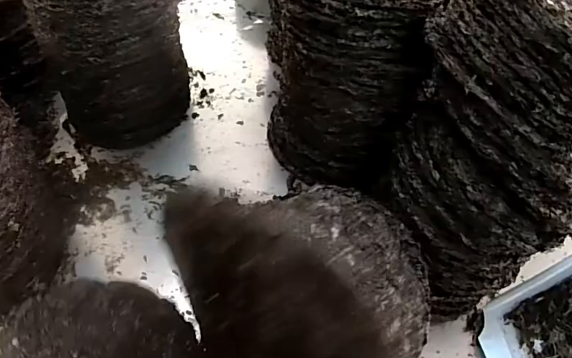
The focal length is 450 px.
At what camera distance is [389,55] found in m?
0.467

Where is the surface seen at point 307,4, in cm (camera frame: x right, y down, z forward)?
(3.3, -18.8, 46.0)

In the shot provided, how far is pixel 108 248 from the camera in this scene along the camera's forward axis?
537 millimetres

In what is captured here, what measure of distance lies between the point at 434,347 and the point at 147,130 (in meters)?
0.497

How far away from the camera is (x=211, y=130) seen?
675 mm

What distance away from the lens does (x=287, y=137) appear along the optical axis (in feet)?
2.050

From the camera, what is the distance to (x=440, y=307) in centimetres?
52.6

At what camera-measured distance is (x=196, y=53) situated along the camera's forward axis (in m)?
0.777

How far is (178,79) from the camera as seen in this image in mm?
628

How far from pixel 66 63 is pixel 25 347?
0.396m

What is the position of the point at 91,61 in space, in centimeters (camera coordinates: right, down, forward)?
(-22.9, -15.1, 49.7)

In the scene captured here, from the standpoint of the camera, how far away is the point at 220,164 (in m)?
0.638

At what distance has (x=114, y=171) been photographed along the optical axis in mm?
606

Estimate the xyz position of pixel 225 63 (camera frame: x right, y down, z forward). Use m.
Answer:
(-0.098, -0.206, 0.769)

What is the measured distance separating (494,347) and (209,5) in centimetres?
79.5
